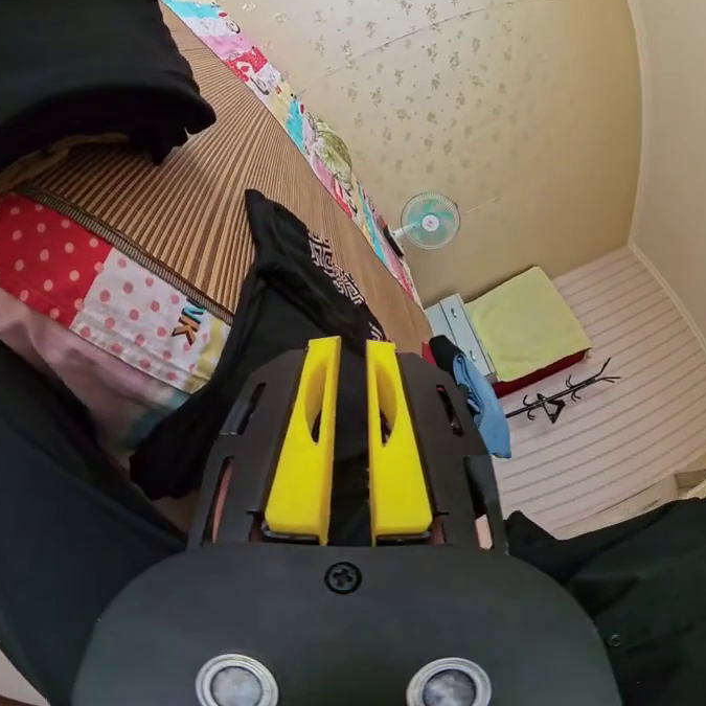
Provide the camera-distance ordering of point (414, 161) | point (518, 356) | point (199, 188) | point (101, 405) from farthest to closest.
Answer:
point (518, 356), point (414, 161), point (199, 188), point (101, 405)

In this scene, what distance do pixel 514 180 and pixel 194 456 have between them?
2.907 metres

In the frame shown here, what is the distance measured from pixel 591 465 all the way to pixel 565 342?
4.234 feet

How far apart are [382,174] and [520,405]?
257.5cm

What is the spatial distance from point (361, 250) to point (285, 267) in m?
0.817

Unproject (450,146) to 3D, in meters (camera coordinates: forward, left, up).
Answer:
(1.847, -0.731, 1.556)

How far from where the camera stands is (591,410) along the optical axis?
8.027ft

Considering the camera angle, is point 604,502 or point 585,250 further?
point 585,250

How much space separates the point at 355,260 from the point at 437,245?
130.4 cm

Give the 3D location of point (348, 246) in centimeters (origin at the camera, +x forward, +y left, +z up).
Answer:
(104.5, 1.6, 39.0)

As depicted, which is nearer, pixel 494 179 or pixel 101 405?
pixel 101 405

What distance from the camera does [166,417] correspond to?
31.6 centimetres

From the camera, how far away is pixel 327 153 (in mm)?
1402

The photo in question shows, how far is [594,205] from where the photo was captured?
232.6 cm

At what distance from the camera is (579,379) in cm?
260.7

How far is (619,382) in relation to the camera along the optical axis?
2.381 metres

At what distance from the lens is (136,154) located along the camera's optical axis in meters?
0.262

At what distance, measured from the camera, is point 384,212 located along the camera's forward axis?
2258 mm

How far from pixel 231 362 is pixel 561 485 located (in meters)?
3.283

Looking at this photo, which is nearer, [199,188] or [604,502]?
[199,188]

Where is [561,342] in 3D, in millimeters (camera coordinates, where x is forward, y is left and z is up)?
(2539, -2089, 99)

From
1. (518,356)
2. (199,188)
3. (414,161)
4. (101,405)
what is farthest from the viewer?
(518,356)

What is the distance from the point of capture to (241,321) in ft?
1.136
